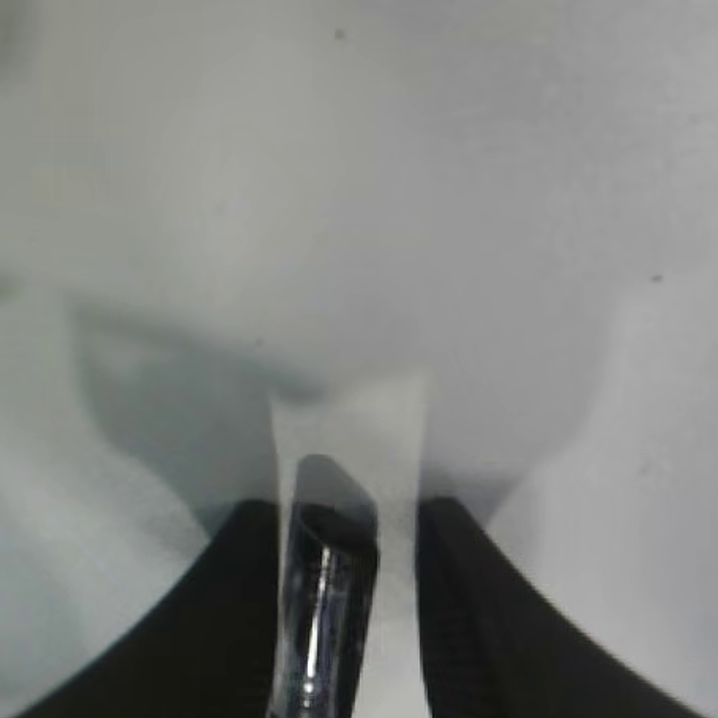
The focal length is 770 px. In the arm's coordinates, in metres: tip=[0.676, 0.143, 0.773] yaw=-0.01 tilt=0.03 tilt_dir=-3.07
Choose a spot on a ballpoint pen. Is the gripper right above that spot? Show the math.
Ballpoint pen: at (317, 633)
Where the gripper would land: (350, 557)
Offset right in the picture: about -0.004 m
Offset up in the picture: about -0.003 m
Picture right, in the arm's axes = (cos(yaw), sin(yaw)) = (cos(-0.01), sin(-0.01)) = (1.000, -0.010)
Picture up, in the arm's axes = (-sin(yaw), cos(yaw)) = (0.010, 1.000)
Move = offset right * picture right + offset up * picture up = -0.004 * (1.000, -0.010) + (-0.003) * (0.010, 1.000) = (-0.004, -0.003) m
Target = tip + move = (0.676, 0.143) + (-0.004, -0.003) = (0.672, 0.140) m
Length of the move = sqrt((-0.004)^2 + (-0.003)^2) = 0.005 m
Lined up (within 0.02 m)? 0.005 < 0.02, so yes
